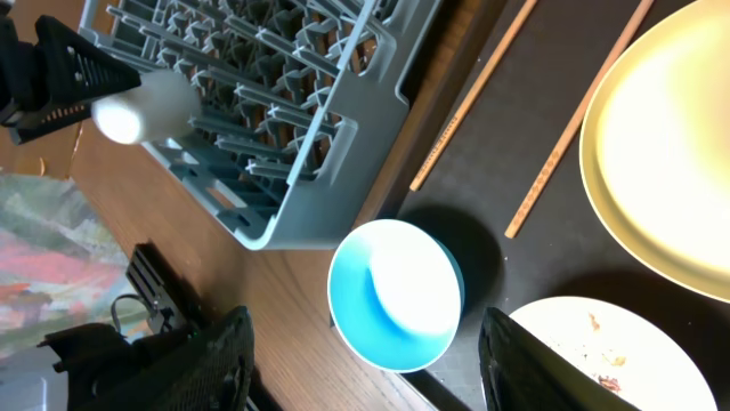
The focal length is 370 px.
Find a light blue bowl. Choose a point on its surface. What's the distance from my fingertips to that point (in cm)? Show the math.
Where the fingertips would meet: pixel (360, 339), depth ≈ 9.5 cm
Light blue bowl: pixel (402, 349), depth ≈ 31.0 cm
Ahead = object depth − fingertip depth = 31.0 − 9.5 = 21.5 cm
Right of the fingertips ≈ 3.4 cm
Down from the fingertips ≈ 8.8 cm
Total distance = √(ahead² + right² + down²) = √(21.5² + 3.4² + 8.8²) = 23.5 cm
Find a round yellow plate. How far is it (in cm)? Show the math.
Position in the image: (655, 135)
Edge pixels: (655, 26), (655, 270)
Apparent size = 270 − 26 = 244 px
Actual size ≈ 15.2 cm
Depth = focal length × actual size / apparent size = 370 × 15.2 / 244 = 23.0 cm
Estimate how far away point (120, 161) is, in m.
0.650
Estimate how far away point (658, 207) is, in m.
0.239
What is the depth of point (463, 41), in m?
0.314
